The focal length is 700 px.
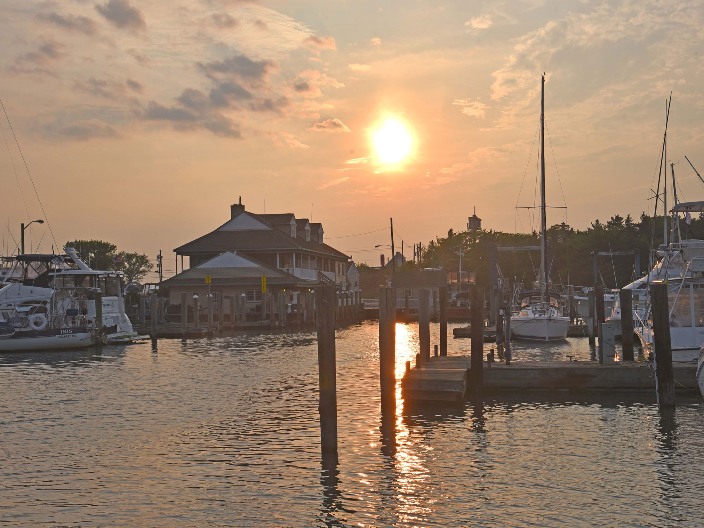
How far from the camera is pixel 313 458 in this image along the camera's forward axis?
13057 millimetres

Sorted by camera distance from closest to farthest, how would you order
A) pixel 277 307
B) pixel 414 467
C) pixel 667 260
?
pixel 414 467 → pixel 667 260 → pixel 277 307

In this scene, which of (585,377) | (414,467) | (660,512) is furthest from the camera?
(585,377)

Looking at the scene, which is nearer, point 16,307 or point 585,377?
point 585,377

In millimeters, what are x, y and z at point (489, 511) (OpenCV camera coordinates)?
(1989, 3597, 10109)

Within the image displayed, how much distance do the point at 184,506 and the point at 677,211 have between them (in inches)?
763

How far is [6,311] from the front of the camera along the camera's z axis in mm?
37856

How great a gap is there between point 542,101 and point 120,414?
121ft

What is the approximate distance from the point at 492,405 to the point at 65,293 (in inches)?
1109

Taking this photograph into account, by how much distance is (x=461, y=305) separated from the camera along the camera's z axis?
73517 millimetres

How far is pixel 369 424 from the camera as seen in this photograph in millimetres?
16045

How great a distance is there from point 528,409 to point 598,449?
4.08 meters

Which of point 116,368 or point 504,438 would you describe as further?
point 116,368

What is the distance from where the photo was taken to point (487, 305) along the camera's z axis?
203 ft

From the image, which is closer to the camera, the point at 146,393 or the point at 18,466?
the point at 18,466

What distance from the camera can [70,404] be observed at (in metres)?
19.6

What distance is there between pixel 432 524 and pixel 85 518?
499 cm

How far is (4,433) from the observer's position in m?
15.8

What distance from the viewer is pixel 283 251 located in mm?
60649

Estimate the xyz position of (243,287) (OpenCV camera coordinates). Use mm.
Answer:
(-8600, 1869, 55347)

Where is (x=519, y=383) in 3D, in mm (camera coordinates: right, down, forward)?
(4526, 3224, 18841)

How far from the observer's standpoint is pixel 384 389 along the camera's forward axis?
17.1 meters

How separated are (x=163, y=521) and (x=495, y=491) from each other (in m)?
5.08
